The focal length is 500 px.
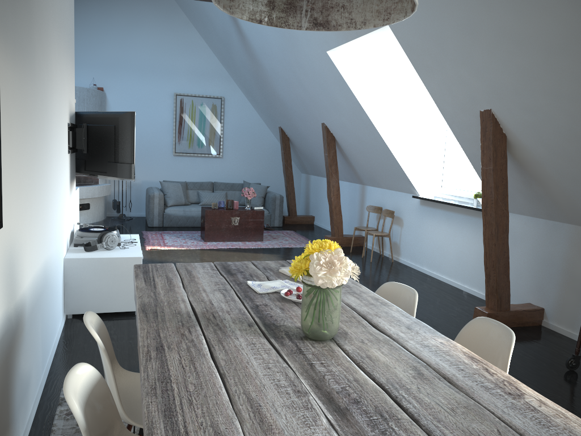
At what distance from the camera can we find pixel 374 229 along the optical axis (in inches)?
283

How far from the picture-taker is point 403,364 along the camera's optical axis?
1.65 meters

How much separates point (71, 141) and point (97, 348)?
187cm

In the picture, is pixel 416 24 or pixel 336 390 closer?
pixel 336 390

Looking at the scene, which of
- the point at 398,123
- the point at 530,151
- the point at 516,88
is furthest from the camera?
the point at 398,123

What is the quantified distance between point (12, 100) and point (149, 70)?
7836 millimetres

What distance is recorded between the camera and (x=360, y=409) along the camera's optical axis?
136 cm

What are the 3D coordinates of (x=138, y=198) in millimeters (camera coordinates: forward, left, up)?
(9766, 2957, 380)

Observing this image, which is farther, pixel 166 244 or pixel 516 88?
pixel 166 244

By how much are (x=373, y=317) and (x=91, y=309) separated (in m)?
2.87

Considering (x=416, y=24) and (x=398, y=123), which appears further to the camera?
(x=398, y=123)

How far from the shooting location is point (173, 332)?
6.02ft

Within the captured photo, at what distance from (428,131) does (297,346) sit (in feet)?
16.8

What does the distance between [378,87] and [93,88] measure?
5399mm

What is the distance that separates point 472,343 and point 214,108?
8.55 m

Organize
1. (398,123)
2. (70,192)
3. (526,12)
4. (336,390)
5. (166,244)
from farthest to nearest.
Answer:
(166,244)
(398,123)
(70,192)
(526,12)
(336,390)

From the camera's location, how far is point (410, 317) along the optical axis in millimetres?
2140

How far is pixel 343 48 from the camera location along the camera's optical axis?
18.2 feet

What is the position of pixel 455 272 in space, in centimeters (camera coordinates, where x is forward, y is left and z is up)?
(575, -188, -62)

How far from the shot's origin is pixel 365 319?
211 centimetres

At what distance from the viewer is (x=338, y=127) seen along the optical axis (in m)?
7.12

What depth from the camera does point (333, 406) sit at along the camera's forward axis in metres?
1.37

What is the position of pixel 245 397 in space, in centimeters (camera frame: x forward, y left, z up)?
(139, 12, -50)
